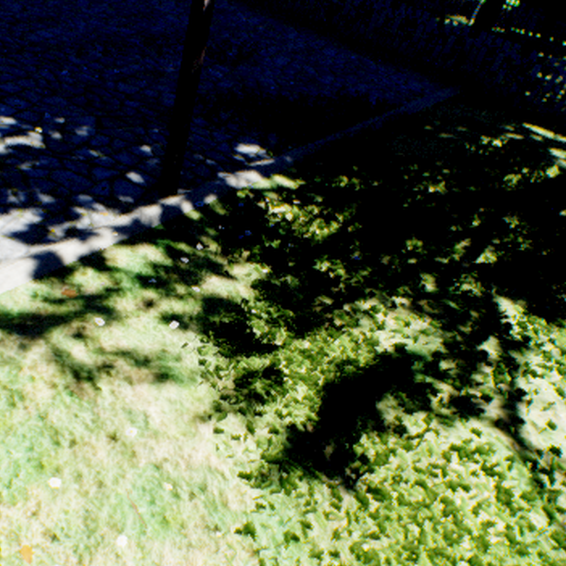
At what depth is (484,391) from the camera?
5.18m

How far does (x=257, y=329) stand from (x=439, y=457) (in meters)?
1.88

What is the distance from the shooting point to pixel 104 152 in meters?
6.80

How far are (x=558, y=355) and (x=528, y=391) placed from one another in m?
0.98

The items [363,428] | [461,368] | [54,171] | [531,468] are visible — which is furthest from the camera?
[54,171]

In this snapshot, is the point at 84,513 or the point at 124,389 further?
the point at 124,389

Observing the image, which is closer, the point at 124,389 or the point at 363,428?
the point at 124,389

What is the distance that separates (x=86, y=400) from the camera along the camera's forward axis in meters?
3.62

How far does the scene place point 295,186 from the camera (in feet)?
25.2

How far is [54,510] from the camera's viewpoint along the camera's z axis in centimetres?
289

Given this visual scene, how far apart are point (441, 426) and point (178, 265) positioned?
291 cm

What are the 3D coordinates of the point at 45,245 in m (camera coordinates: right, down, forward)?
(-2.37, -0.37, 4.89)

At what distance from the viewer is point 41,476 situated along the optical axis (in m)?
3.03

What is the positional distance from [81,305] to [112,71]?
6417 mm

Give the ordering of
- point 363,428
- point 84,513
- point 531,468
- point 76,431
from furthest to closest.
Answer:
point 531,468, point 363,428, point 76,431, point 84,513

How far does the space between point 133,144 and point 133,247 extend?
8.31ft

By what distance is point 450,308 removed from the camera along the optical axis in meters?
6.28

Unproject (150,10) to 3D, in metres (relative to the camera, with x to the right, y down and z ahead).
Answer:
(-3.45, -6.86, 13.49)

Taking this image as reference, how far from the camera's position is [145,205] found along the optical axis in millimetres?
6062

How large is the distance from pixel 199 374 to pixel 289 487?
3.88 ft

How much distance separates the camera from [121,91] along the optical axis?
8684 millimetres

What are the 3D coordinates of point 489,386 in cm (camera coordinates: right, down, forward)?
(194, 103, 535)
